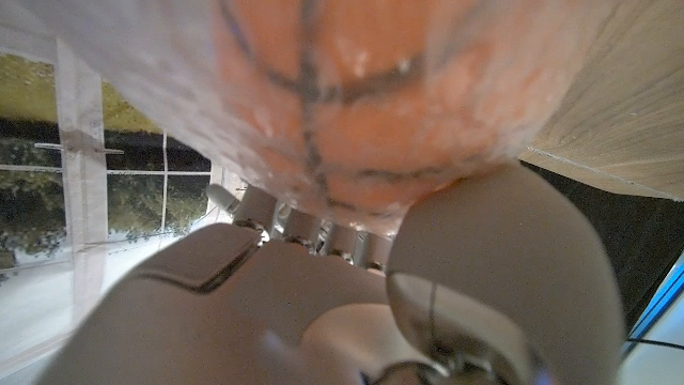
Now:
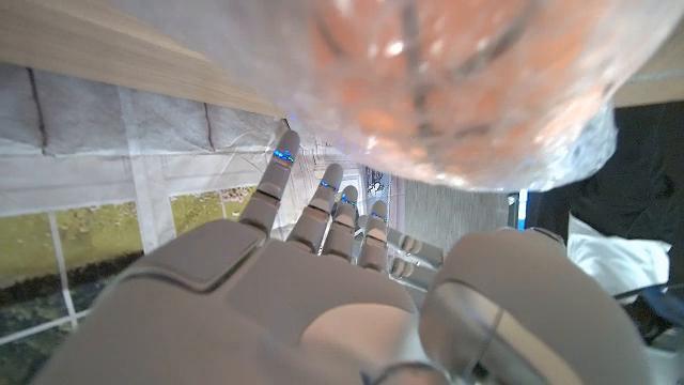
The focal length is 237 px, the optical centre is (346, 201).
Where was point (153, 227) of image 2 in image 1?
[74, 104]
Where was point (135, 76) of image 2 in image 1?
out of view
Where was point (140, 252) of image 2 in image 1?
[54, 127]
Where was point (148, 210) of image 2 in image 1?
[69, 84]
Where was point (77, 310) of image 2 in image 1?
out of view
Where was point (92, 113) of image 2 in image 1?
out of view
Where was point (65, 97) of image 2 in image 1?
out of view
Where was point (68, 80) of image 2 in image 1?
out of view
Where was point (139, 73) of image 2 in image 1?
out of view
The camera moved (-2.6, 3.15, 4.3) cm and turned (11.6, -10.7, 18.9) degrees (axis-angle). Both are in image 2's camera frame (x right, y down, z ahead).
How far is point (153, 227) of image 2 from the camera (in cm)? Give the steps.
Match in image 1: (74, 104)
Lens distortion: small, but non-square pixels can throw off triangulation
Depth by eye ≈ 35.0 cm
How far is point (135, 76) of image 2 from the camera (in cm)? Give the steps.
Match in image 1: out of view, so can't triangulate
Depth by eye ≈ 29.0 cm
